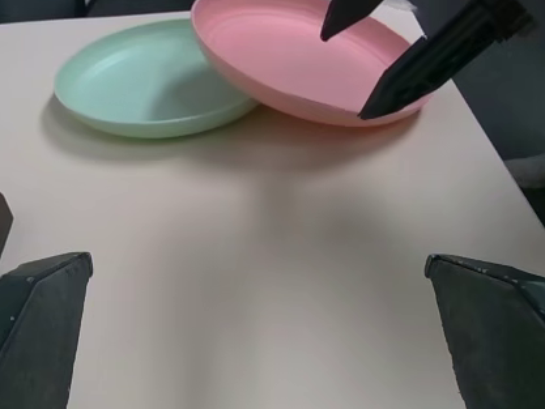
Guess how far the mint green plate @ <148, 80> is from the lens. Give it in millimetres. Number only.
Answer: 440
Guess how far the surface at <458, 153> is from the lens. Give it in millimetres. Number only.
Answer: 358
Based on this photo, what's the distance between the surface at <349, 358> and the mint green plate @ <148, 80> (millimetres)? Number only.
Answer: 306
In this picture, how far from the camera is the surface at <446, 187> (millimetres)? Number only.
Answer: 330
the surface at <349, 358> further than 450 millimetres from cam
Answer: no
